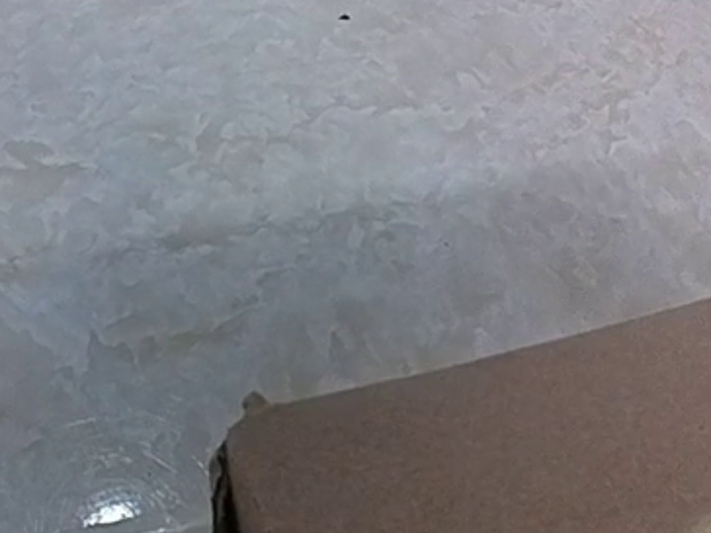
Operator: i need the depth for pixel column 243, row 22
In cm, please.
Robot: roughly 40.7 cm
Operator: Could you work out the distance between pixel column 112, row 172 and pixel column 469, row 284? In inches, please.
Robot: roughly 7.5 in
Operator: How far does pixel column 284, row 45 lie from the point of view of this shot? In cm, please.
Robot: roughly 40.3 cm
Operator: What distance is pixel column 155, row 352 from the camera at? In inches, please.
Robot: roughly 11.6 in
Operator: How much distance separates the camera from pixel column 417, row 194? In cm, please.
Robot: roughly 36.6 cm
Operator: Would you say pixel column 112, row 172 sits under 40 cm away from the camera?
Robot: yes
